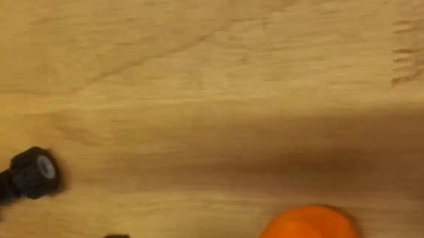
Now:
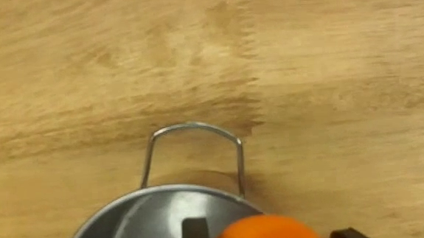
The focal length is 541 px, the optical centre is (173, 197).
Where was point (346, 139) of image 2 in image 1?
out of view
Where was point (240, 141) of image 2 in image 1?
out of view
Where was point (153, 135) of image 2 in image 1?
out of view
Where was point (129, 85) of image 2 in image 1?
out of view
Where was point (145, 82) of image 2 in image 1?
out of view
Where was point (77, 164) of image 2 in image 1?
out of view
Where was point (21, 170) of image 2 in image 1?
out of view
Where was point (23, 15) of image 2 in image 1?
out of view
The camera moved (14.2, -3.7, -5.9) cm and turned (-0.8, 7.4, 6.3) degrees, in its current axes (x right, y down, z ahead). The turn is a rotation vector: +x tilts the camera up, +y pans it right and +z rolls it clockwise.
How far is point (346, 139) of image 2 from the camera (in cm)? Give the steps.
Same point in image 1: out of view, so can't triangulate
Depth ≈ 23.4 cm
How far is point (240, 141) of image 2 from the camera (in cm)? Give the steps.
Same point in image 1: out of view, so can't triangulate
Depth ≈ 24.1 cm
